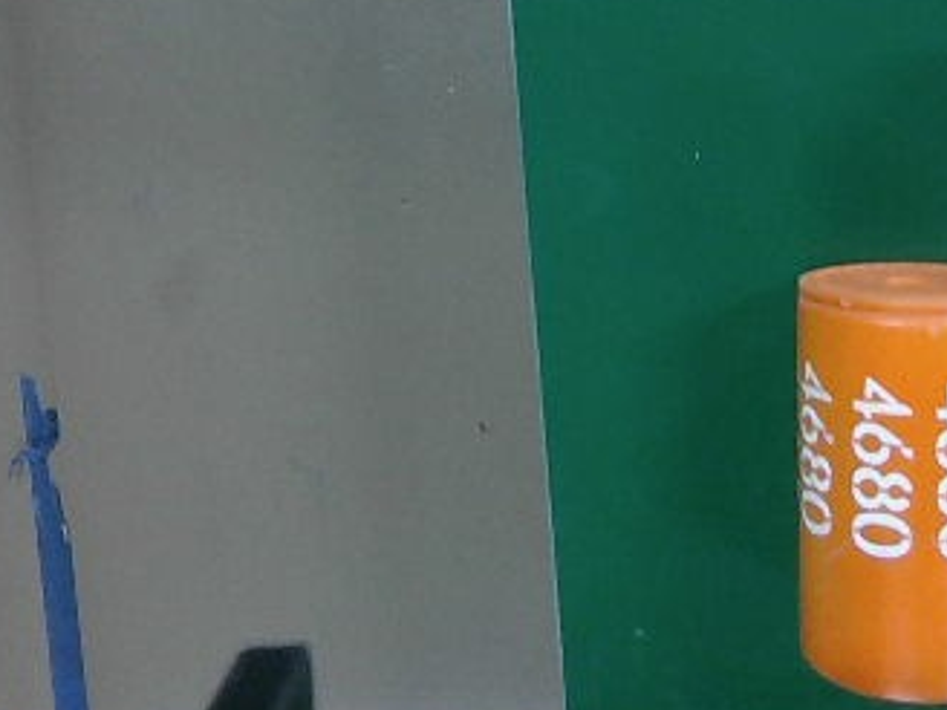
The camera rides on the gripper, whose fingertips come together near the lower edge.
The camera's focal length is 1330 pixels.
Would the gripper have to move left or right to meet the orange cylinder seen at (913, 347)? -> right
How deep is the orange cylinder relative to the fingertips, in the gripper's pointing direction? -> roughly 0.088 m
